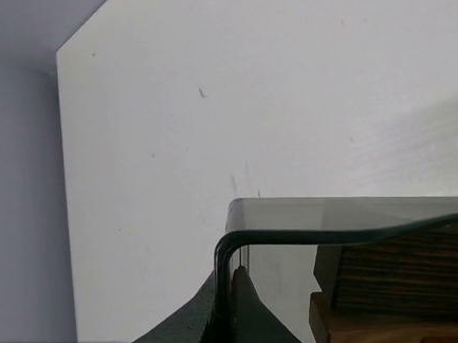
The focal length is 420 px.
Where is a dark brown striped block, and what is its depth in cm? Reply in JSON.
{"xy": [453, 272], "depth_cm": 13.8}
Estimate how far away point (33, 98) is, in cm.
55.5
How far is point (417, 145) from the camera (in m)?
0.234
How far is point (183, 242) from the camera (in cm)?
36.7
